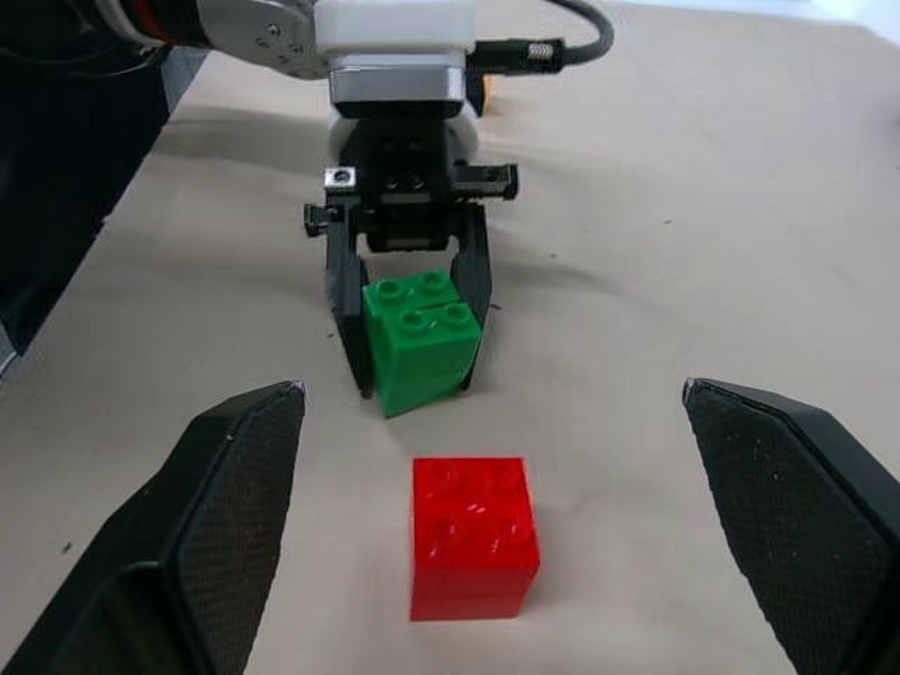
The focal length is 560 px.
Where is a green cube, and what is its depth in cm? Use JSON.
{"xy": [423, 331], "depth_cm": 18.1}
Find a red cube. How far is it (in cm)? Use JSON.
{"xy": [476, 556], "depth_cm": 13.5}
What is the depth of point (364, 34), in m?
0.162
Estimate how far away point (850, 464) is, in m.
0.067
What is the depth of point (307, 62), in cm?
25.7
